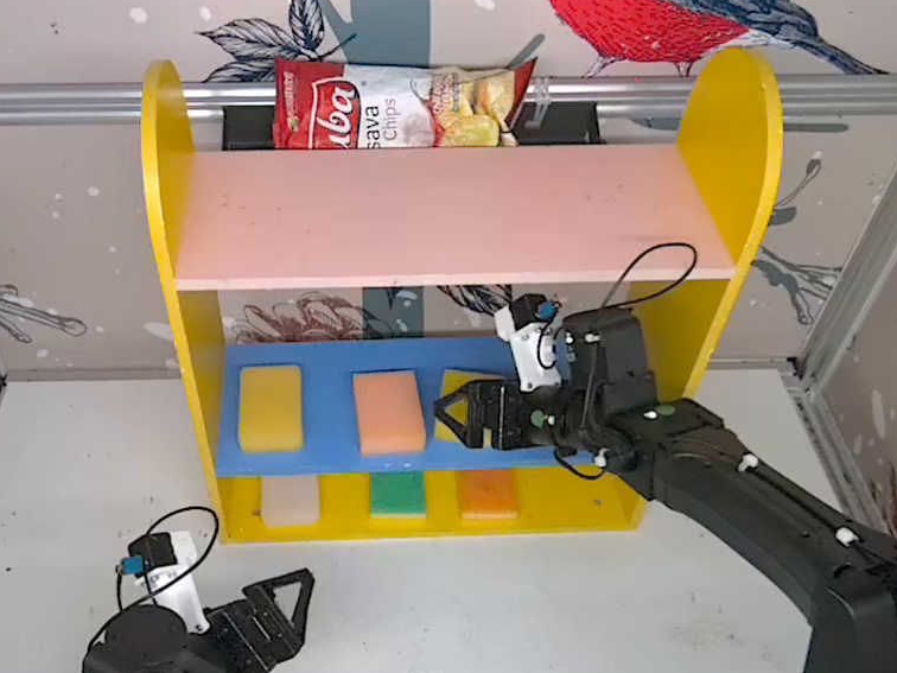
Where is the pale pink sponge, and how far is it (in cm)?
(288, 500), 104.8 cm
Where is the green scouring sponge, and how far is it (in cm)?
(395, 494), 106.7 cm
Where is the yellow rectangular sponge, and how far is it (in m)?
(271, 407), 0.976 m
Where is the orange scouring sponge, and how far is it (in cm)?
(488, 494), 106.2 cm
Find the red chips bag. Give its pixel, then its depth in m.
(317, 105), 0.875 m
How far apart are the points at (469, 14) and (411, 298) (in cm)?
38.5
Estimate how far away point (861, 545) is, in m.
0.538
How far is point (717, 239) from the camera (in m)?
0.787
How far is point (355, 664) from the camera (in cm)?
95.3
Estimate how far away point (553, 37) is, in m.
0.928
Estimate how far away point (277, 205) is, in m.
0.808
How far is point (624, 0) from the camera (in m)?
0.898
